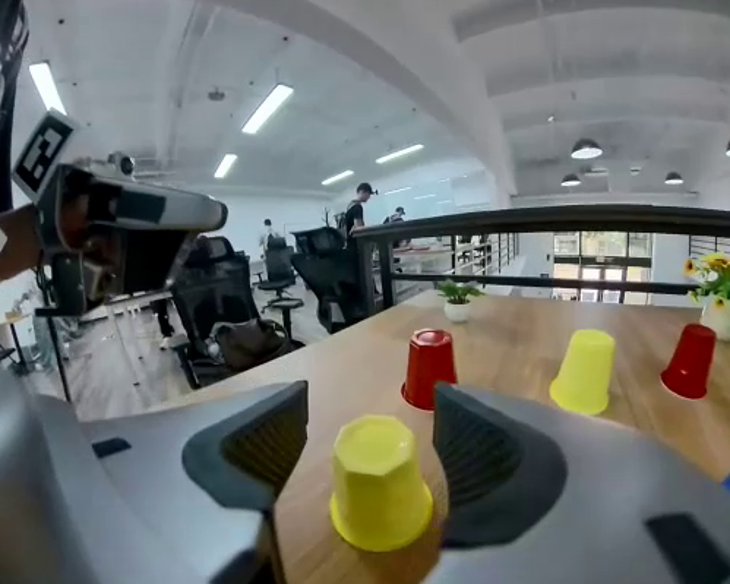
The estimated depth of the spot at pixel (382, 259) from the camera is 1.03 meters.
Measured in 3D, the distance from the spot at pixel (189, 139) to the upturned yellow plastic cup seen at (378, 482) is 5.56 meters.
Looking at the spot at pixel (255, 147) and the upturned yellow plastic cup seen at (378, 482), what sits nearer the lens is the upturned yellow plastic cup seen at (378, 482).
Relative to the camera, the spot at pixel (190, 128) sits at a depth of 2.84 meters.
